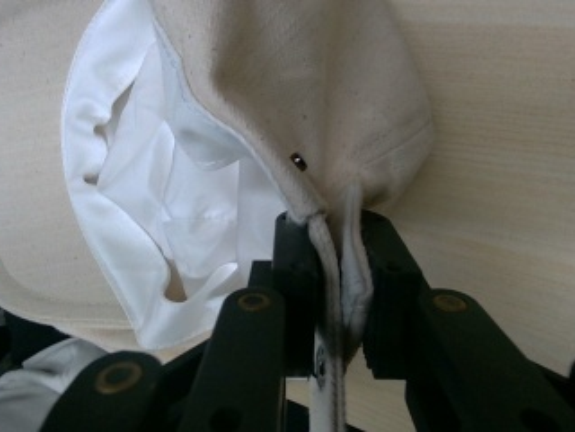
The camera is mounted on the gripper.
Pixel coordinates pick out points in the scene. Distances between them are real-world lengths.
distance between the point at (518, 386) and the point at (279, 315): 36 millimetres.
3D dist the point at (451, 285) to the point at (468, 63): 89 millimetres.
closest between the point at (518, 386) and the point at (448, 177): The point at (518, 386).
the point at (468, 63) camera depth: 146 millimetres.
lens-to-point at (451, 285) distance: 165 millimetres.
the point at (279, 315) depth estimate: 67 millimetres.
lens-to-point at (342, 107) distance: 102 millimetres.
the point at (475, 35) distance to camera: 143 millimetres.
